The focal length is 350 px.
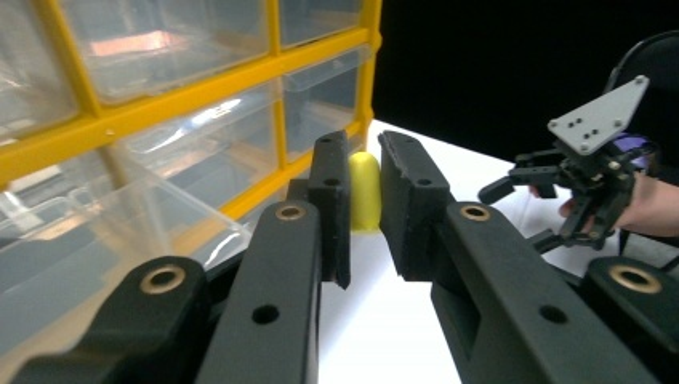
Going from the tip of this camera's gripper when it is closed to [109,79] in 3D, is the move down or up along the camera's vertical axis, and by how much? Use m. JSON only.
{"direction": "up", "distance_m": 0.049}

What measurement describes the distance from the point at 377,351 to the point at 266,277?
0.272 metres

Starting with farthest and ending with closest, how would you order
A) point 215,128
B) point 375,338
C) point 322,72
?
point 375,338 → point 322,72 → point 215,128

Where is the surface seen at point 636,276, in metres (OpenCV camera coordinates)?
(0.054, 0.015, 0.063)

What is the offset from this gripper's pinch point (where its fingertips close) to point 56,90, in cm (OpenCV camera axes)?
(-12.6, -3.9, 4.0)

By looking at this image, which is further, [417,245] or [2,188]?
[2,188]

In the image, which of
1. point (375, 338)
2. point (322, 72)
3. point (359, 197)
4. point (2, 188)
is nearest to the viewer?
point (359, 197)

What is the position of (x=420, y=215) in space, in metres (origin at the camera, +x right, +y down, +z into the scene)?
(0.020, 0.006, 0.085)

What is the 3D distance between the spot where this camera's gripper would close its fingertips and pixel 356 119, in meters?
0.283

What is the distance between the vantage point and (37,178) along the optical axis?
0.507 feet

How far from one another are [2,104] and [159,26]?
0.075 metres

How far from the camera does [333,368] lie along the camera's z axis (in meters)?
0.285

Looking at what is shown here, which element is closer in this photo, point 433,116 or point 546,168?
point 546,168

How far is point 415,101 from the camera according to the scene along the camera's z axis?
3.470 feet

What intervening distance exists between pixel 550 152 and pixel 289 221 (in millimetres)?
396

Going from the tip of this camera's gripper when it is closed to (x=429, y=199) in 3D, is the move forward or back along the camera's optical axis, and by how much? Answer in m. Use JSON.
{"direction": "back", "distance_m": 0.025}

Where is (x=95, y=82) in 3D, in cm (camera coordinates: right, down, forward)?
(-11.2, -5.0, 15.7)

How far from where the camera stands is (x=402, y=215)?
0.087 m

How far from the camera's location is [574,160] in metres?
0.334

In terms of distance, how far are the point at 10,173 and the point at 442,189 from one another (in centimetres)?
16.6

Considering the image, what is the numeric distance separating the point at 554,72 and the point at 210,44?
88.2 centimetres

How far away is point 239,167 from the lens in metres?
0.258

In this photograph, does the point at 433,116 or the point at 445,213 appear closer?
the point at 445,213

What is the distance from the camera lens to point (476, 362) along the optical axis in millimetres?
64

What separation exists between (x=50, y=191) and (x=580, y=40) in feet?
3.208

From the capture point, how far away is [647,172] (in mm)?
335

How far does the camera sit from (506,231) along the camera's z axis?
72 mm
